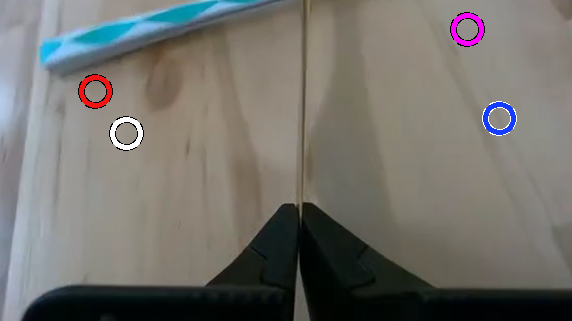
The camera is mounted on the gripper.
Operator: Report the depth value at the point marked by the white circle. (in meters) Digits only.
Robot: 0.131
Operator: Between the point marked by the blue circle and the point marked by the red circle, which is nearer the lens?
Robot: point marked by the blue circle
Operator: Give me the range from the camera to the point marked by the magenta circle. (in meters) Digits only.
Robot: 0.127
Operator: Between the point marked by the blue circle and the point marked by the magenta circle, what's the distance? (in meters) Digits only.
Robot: 0.037
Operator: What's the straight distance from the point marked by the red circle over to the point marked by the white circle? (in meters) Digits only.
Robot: 0.029
